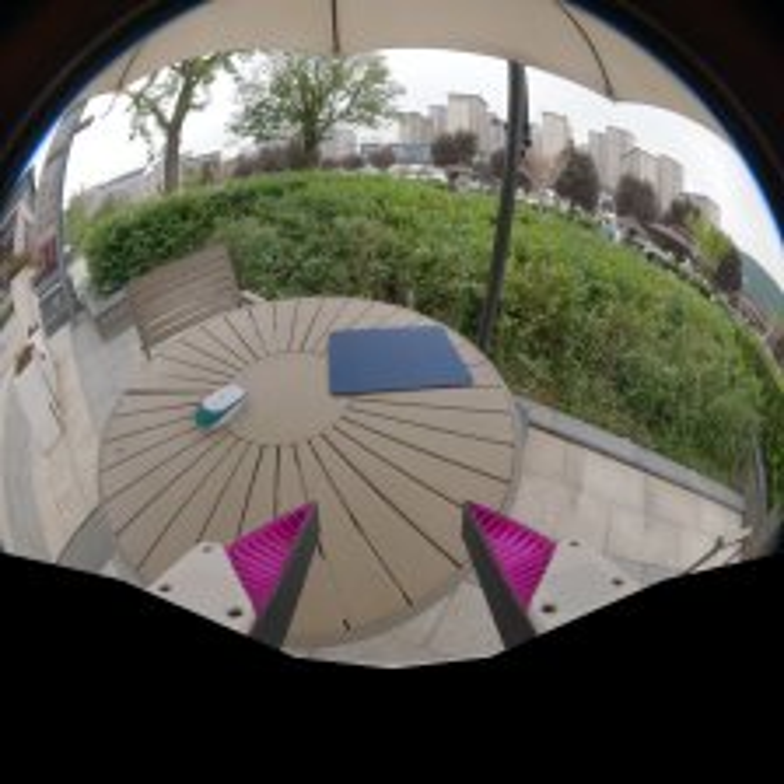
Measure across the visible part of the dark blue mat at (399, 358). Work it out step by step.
Physical size: about 25.1 cm
Endpoints: (332, 363), (461, 354)
Size in the image = sqrt((461 - 332)^2 + (363 - 354)^2) = 129 px
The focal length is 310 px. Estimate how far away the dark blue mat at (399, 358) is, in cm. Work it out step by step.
Distance = focal length * physical size / size in the image = 310 * 25.1 / 129 = 60.3 cm
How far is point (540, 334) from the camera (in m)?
1.541
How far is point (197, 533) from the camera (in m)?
0.286
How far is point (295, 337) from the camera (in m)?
0.622
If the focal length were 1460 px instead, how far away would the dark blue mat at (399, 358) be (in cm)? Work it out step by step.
Distance = focal length * physical size / size in the image = 1460 * 25.1 / 129 = 284.1 cm
